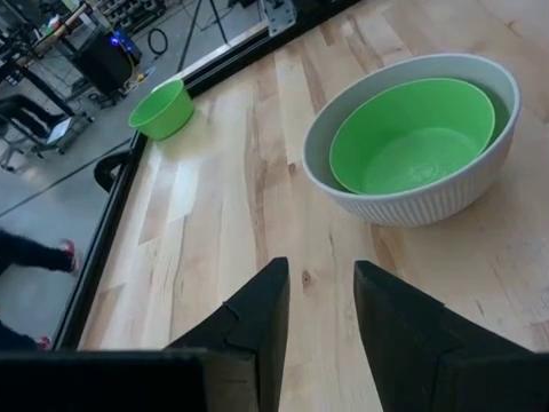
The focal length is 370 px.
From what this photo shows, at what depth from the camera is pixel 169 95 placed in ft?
2.498

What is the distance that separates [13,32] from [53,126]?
83.5 centimetres

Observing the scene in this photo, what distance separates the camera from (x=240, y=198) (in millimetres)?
437

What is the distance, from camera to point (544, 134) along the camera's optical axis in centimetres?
28.7

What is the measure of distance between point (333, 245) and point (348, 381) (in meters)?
0.116

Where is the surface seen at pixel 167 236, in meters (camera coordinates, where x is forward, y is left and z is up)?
(0.461, 0.132, -0.038)

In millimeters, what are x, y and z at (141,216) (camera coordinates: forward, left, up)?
(530, 188, -16)

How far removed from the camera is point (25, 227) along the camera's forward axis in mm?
2723

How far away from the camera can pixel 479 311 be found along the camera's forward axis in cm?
22.5

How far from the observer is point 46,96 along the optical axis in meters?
3.596

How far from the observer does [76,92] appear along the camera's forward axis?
3717 millimetres

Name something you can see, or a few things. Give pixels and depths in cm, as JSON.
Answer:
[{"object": "green bowl", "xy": [413, 134], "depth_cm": 32.0}]

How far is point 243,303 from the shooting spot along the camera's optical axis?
0.076 meters

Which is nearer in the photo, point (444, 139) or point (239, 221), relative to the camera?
point (444, 139)

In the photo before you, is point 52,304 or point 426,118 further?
point 52,304

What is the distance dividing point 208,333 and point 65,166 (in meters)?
3.551

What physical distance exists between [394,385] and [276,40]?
2.324 ft

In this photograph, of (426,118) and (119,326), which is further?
(119,326)
